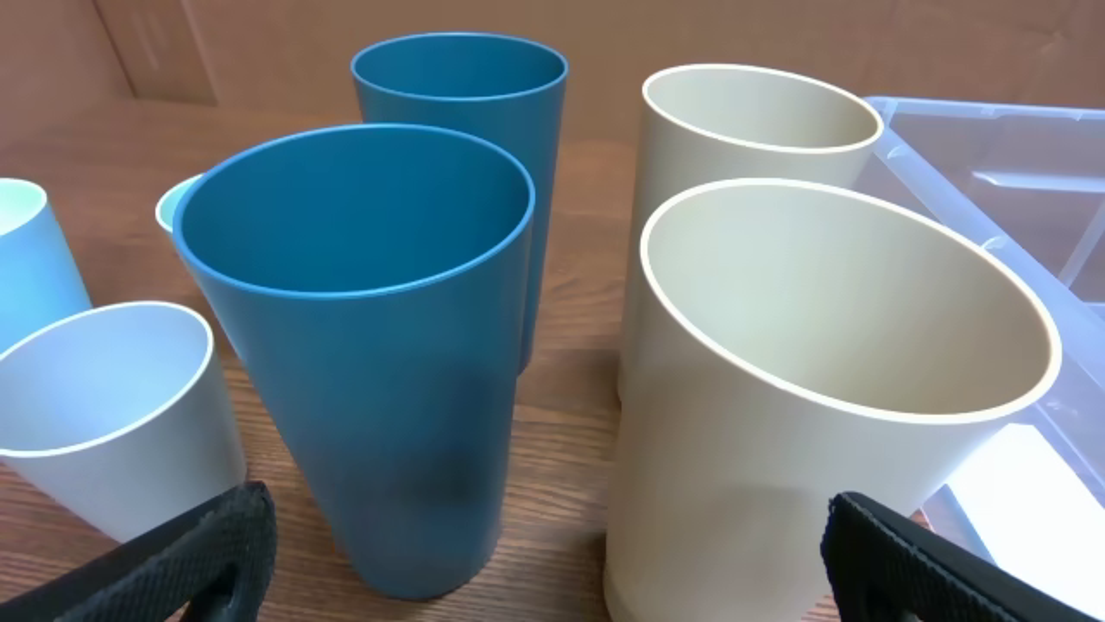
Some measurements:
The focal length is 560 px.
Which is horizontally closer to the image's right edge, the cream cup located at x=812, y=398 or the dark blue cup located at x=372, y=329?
The cream cup.
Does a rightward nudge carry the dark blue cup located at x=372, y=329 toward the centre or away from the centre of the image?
Toward the centre.
